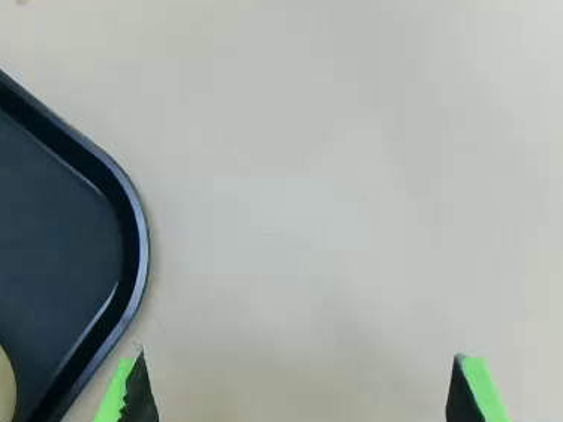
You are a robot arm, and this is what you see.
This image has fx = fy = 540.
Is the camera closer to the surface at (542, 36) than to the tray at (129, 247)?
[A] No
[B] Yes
A
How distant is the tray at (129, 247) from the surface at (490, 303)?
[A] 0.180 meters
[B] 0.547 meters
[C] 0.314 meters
A
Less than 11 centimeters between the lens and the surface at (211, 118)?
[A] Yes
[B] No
B
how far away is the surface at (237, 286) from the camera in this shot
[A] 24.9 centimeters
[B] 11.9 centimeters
A
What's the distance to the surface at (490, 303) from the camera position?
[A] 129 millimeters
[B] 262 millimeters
B
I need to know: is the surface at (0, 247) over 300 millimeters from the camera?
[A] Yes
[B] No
B
